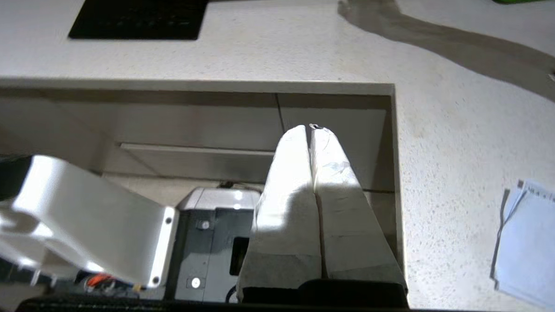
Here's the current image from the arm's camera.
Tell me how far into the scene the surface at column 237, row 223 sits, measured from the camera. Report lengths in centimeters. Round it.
56 cm

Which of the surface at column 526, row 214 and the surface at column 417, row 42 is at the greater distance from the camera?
the surface at column 417, row 42

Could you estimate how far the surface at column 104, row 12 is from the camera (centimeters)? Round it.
74 cm

